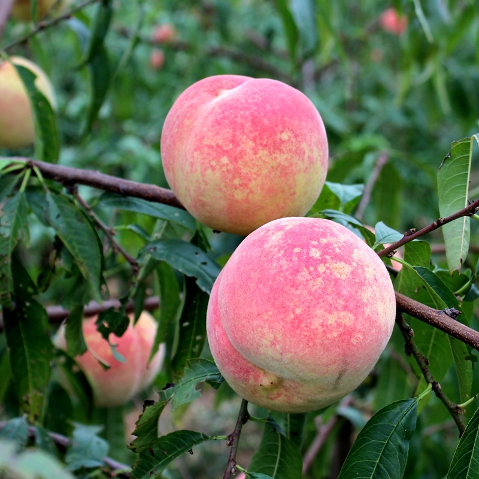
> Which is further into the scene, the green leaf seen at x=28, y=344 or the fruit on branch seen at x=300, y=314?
green leaf
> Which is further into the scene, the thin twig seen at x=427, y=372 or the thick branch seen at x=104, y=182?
thick branch
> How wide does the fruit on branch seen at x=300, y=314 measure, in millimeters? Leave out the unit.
76
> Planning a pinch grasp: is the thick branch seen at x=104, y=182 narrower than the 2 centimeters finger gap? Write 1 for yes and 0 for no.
1
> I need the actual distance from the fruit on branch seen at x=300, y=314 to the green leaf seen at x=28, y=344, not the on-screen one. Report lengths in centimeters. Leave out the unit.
20.0
